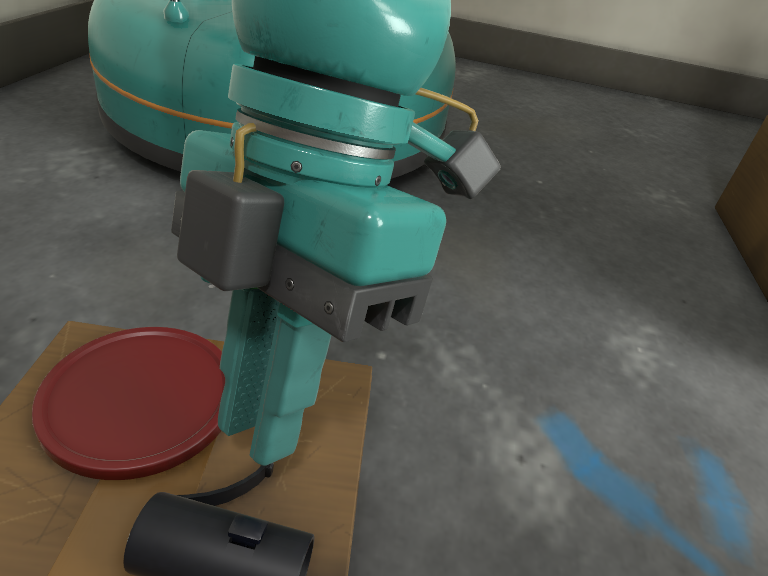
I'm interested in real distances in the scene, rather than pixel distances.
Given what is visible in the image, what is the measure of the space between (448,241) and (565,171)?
1.159ft

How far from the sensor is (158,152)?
28.21 inches

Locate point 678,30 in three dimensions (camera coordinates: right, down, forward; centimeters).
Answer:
(69.3, -60.6, 130.5)

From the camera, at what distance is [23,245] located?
59.9 centimetres

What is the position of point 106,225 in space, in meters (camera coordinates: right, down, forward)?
(-0.324, -0.073, 0.648)

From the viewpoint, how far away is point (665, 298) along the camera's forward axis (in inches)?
27.14

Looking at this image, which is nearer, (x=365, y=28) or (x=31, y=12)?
(x=365, y=28)

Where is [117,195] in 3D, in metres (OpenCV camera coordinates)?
(-0.337, -0.117, 0.702)

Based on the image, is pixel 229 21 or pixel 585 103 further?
pixel 585 103

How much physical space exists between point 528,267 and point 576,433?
25.7 cm

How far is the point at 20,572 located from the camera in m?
0.238

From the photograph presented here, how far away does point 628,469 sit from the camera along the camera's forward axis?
475 millimetres

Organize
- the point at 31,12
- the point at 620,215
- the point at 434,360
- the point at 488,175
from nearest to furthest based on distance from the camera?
1. the point at 488,175
2. the point at 434,360
3. the point at 620,215
4. the point at 31,12

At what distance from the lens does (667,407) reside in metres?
0.540

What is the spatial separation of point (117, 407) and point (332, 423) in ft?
0.386

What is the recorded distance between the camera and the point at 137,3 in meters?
0.686

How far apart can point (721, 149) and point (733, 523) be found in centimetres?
95.3

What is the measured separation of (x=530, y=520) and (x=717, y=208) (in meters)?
0.715

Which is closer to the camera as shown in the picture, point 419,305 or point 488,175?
point 419,305

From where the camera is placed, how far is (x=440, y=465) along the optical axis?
45.2 centimetres

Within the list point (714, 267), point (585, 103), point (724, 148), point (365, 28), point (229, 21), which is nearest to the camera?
point (365, 28)

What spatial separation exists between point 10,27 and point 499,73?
1015mm

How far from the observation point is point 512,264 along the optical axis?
2.304 feet
